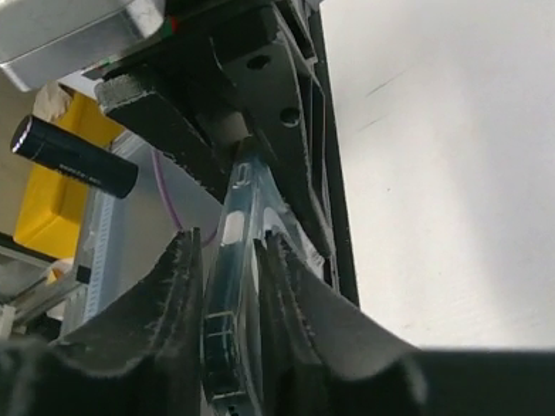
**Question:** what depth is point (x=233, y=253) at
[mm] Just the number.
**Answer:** 145

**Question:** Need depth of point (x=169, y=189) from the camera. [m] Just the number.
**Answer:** 0.831

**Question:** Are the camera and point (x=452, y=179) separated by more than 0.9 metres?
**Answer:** no

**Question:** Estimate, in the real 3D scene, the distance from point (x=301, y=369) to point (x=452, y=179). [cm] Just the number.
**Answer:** 45.2

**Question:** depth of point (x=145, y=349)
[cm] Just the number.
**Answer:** 7.3

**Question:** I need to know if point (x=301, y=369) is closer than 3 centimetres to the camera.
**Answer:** no

